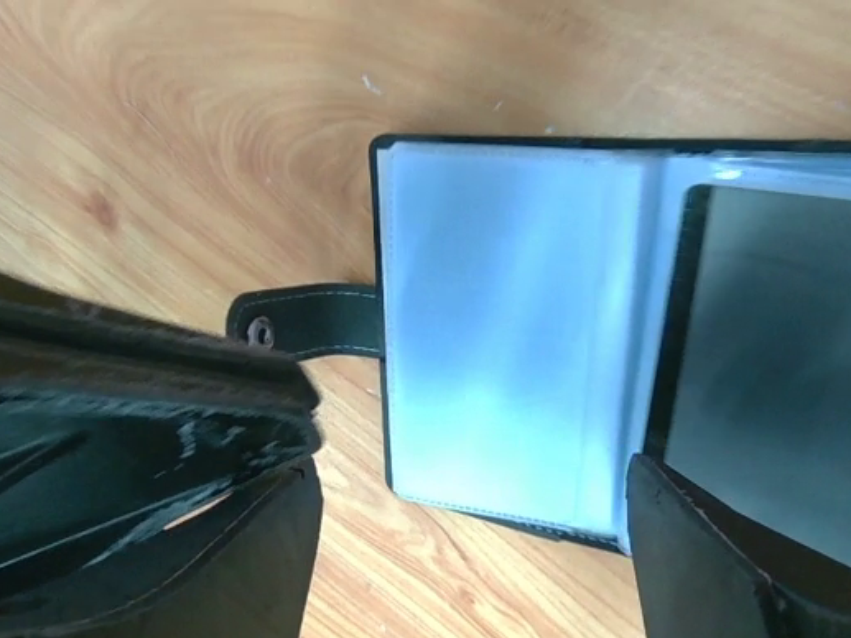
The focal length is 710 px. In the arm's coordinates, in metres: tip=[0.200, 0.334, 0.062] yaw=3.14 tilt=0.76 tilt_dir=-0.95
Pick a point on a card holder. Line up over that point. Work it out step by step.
Card holder: at (698, 303)
Spot straight below the gripper: (518, 426)
Error right in the image ≈ 0.043 m
Error up in the image ≈ 0.034 m
Image right, in the arm's axes = (cos(yaw), sin(yaw)) = (cos(3.14), sin(3.14)) = (-1.000, 0.002)
Image up, in the arm's axes = (-sin(yaw), cos(yaw)) = (-0.002, -1.000)
Move = error right * image right + error up * image up = 0.043 * (-1.000, 0.002) + 0.034 * (-0.002, -1.000) = (-0.043, -0.034) m
Target = tip + move = (0.200, 0.334) + (-0.043, -0.034) = (0.157, 0.300) m
Distance to move = sqrt((-0.043)^2 + (-0.034)^2) = 0.055 m
Lined up already (within 0.02 m)? 0.055 >= 0.02, so no
